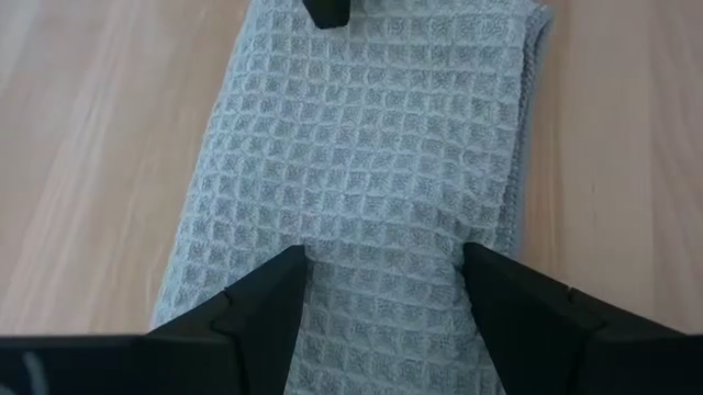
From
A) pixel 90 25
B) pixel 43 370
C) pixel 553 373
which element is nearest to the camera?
pixel 43 370

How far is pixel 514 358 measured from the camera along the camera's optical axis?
80mm

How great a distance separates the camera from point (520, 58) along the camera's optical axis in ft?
0.344

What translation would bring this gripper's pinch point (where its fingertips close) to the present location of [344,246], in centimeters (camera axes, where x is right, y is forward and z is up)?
(-1.3, -0.6, 0.6)

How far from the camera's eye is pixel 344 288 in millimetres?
102

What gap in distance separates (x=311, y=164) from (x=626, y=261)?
93 millimetres

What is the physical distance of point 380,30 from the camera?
0.116m

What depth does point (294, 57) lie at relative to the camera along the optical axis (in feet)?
0.387

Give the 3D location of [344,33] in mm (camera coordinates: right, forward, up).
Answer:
(-3, 118, 56)

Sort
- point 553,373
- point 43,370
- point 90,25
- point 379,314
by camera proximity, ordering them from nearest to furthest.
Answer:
point 43,370
point 553,373
point 379,314
point 90,25

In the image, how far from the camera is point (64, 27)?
16.3 centimetres

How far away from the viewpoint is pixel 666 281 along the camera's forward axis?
0.093 metres

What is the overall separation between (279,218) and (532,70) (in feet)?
0.294

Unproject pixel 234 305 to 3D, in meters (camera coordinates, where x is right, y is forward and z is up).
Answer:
(-0.023, 0.067, -0.020)

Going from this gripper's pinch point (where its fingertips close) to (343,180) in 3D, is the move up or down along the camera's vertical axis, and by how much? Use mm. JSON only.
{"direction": "up", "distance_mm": 25}

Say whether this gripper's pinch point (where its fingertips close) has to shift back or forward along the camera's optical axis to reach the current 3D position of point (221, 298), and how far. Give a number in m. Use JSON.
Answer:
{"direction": "back", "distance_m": 0.039}

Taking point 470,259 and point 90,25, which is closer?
point 470,259

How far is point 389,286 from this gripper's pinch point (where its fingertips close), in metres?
0.011

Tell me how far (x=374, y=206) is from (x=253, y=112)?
51mm

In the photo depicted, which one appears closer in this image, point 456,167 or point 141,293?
point 456,167

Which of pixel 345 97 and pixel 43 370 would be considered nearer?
pixel 43 370

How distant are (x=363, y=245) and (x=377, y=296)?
15 mm

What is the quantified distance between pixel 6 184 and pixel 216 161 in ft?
0.372

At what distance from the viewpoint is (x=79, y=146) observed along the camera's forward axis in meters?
0.147

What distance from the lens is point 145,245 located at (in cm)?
13.1

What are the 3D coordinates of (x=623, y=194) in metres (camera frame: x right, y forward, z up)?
(0.076, 0.099, 0.002)

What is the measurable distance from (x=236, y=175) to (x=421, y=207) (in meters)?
0.057
